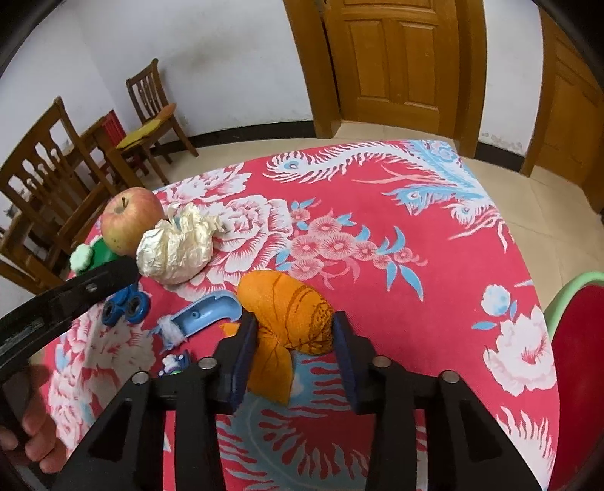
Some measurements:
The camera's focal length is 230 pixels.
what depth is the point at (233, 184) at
Approximately 234 millimeters
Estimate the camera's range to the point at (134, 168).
Approximately 1672 millimeters
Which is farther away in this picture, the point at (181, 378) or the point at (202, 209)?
The point at (202, 209)
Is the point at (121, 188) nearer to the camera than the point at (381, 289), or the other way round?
The point at (381, 289)
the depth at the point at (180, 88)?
Approximately 1216 millimeters
